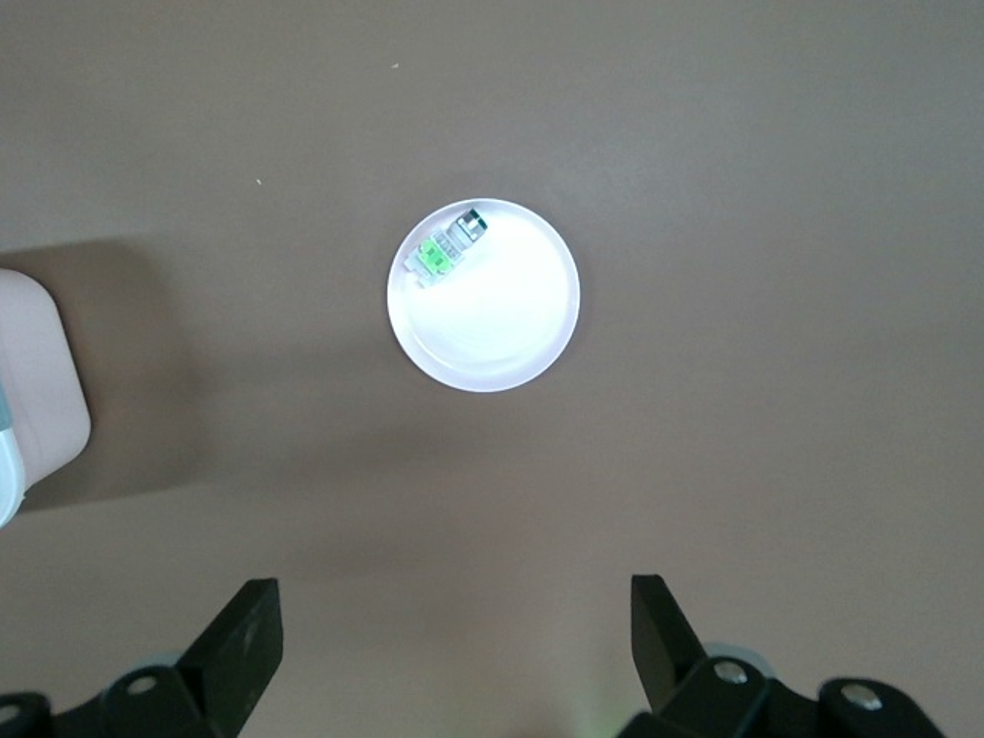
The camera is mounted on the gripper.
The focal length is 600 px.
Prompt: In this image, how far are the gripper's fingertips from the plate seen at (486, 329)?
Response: 0.439 meters

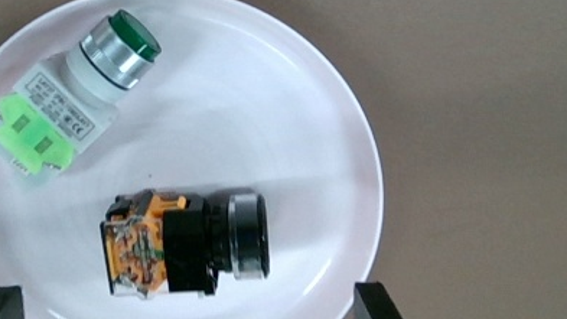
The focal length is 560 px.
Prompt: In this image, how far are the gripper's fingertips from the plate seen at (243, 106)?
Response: 0.096 meters

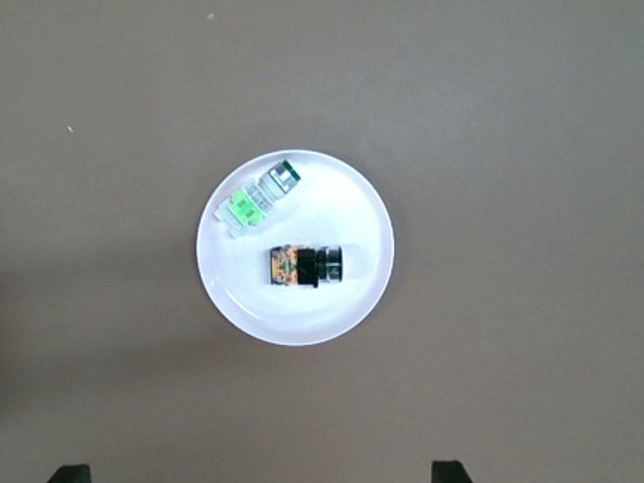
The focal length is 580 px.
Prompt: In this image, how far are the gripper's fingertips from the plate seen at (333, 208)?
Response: 0.404 meters

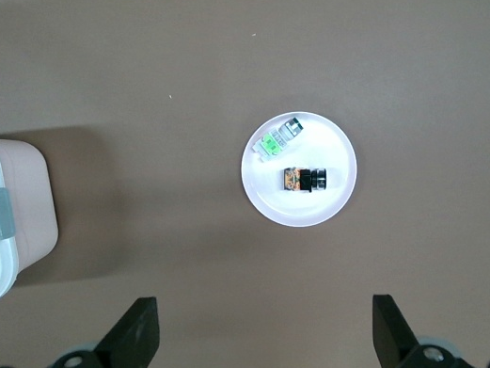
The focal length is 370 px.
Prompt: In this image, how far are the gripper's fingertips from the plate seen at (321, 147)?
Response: 0.447 meters

